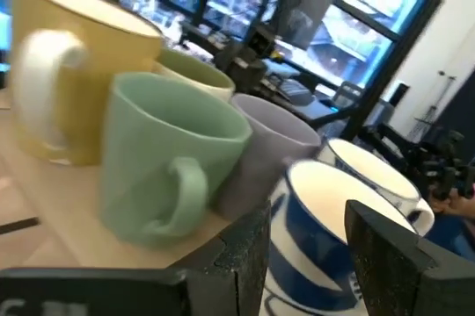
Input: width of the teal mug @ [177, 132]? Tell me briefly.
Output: Probably around 7.8cm.
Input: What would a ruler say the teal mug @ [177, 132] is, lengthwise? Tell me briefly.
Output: Approximately 12.3cm.
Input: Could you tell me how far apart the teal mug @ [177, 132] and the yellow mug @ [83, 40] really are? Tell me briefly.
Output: The distance is about 9.4cm.
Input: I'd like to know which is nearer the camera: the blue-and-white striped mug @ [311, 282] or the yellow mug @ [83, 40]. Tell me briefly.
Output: The blue-and-white striped mug is nearer the lens.
